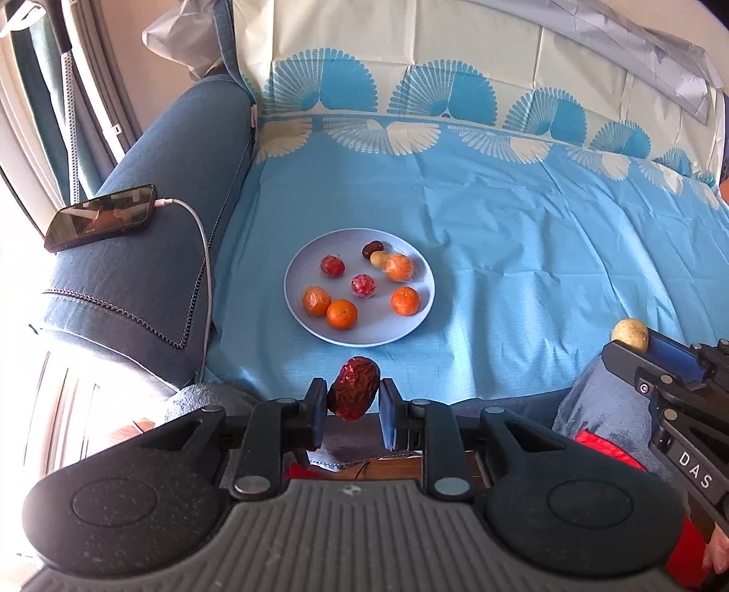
The wrinkled red date @ (353,388) or the plate @ (301,318), which one's closer? Answer in JSON.
=> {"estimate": "wrinkled red date"}
How far away does the spot at pixel (435,382) sit from the point where this was shot? Answer in inches. Answer in JSON.
=> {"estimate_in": 15.3}
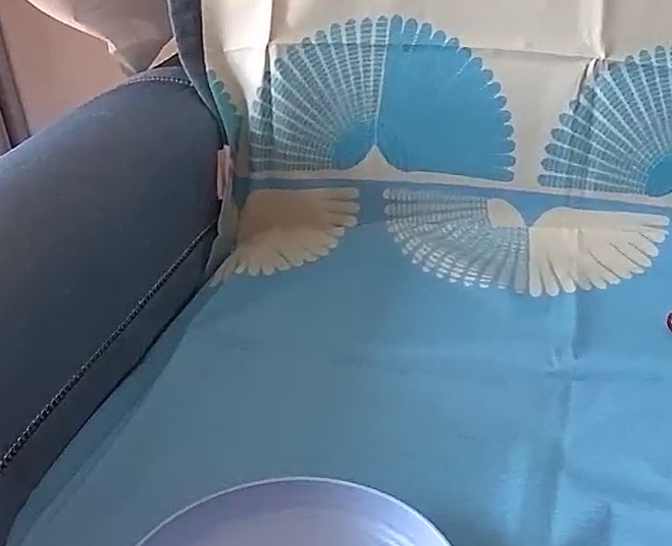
The spot at pixel (236,237) or the spot at pixel (618,379), which one's closer? Answer in JSON.
=> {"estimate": "spot at pixel (618,379)"}
How far away does the spot at pixel (238,381) sit from the point where this was shot? Answer in inches. Answer in JSON.
=> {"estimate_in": 22.0}
